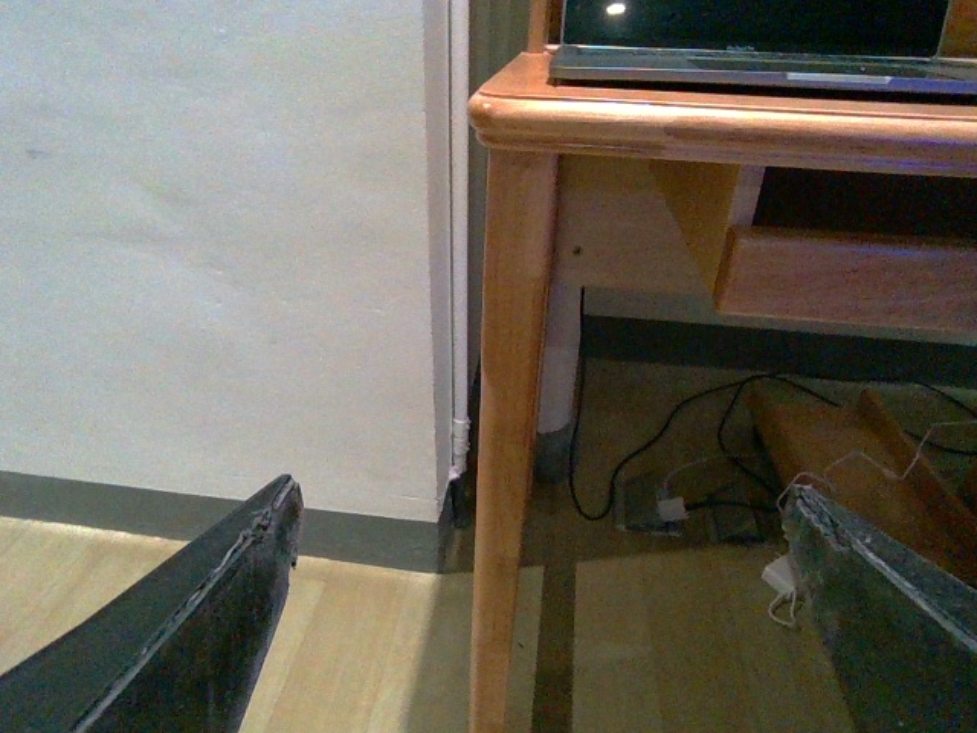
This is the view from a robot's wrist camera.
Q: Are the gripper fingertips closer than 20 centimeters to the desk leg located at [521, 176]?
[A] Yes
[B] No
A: [B] No
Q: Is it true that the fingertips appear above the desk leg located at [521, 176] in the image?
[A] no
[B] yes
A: [A] no
